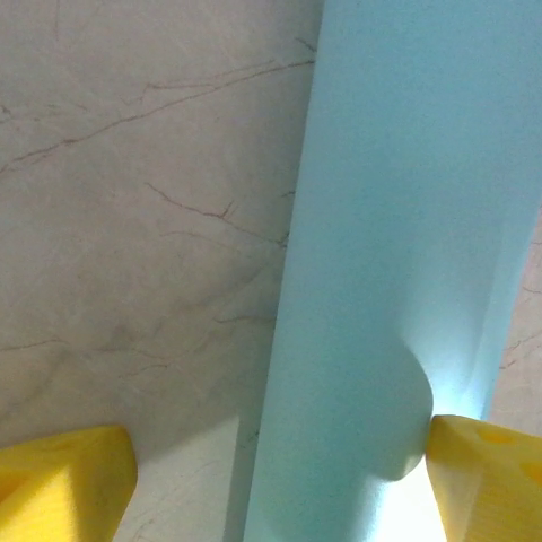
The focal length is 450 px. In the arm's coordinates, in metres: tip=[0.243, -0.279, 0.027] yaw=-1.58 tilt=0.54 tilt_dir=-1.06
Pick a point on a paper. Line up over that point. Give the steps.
Paper: pixel (411, 226)
Where the gripper would land: (266, 433)
Error right in the picture ≈ 0.024 m
Error up in the picture ≈ 0.044 m
Picture right, in the arm's axes = (cos(yaw), sin(yaw)) = (cos(-1.58), sin(-1.58)) = (-0.009, -1.000)
Picture up, in the arm's axes = (-sin(yaw), cos(yaw)) = (1.000, -0.009)
Move = error right × picture right + error up × picture up = 0.024 × (-0.009, -1.000) + 0.044 × (1.000, -0.009) = (0.044, -0.024) m
New position = tip + move = (0.243, -0.279) + (0.044, -0.024) = (0.287, -0.303) m
Distance to move = √(0.044² + (-0.024)²) = 0.050 m
Lined up already (within 0.02 m)? 0.050 ≥ 0.02, so no
